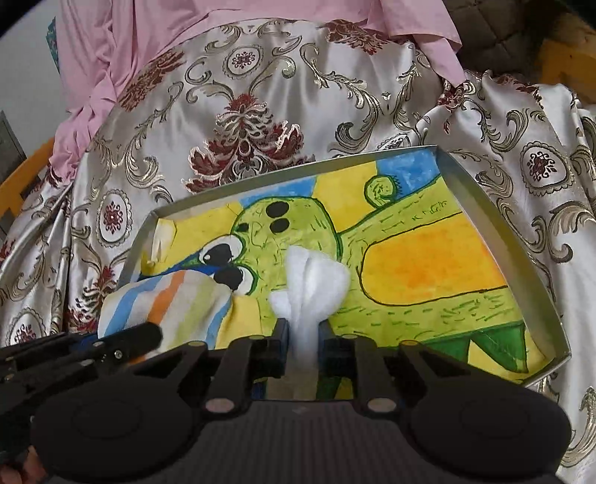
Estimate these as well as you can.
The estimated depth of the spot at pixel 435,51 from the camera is 32.6cm.
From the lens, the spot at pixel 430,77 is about 32.6cm away.
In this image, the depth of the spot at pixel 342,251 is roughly 23.8cm.
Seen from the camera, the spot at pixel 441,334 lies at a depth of 16.7cm.
